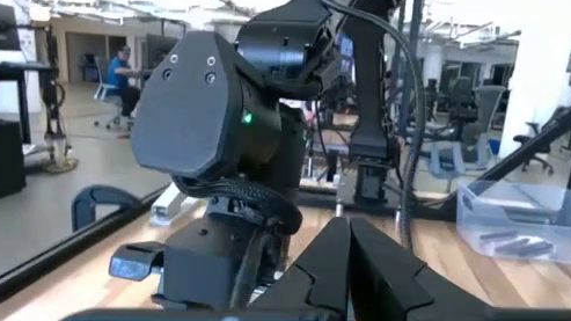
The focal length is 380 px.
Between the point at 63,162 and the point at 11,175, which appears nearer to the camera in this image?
the point at 11,175

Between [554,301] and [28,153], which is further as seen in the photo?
[28,153]

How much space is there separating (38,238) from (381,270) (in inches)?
112.27

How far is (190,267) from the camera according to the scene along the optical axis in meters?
0.225

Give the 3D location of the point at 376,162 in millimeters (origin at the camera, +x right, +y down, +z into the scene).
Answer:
(165, 4, 663)

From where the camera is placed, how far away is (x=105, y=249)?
0.500 metres

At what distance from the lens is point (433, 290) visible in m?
0.062

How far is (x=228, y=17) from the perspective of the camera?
201.68 inches

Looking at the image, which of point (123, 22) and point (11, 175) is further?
point (123, 22)

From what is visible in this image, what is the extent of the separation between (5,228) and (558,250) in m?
2.996

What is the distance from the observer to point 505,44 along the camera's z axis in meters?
4.275

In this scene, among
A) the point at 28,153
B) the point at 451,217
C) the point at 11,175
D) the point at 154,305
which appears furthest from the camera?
the point at 28,153

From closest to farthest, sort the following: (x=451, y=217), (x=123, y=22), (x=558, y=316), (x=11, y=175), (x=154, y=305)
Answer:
(x=558, y=316) < (x=154, y=305) < (x=451, y=217) < (x=11, y=175) < (x=123, y=22)

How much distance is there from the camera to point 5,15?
375.0cm

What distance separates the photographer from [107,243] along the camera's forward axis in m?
0.515

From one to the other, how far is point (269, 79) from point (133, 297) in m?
0.288

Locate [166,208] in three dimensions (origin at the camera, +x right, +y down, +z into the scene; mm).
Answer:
(-176, 71, 576)

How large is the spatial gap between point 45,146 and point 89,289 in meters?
4.097

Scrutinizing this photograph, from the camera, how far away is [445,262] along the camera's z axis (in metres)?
0.499

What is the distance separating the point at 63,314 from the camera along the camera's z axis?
36.7 centimetres

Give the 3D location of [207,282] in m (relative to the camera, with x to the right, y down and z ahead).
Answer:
(-0.044, 0.071, 0.220)

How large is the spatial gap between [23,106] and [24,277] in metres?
4.089

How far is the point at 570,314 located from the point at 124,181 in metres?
3.889
